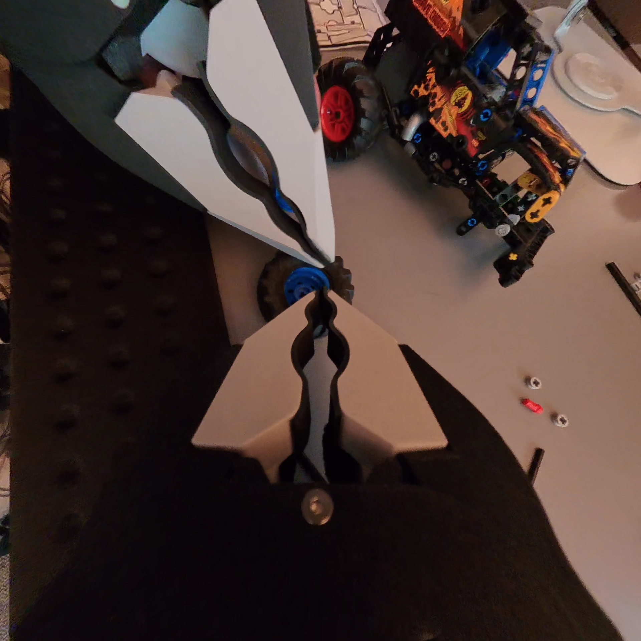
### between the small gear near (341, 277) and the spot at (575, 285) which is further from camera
the spot at (575, 285)

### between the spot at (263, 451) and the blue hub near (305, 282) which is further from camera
the blue hub near (305, 282)

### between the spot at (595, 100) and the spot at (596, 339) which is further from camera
the spot at (595, 100)

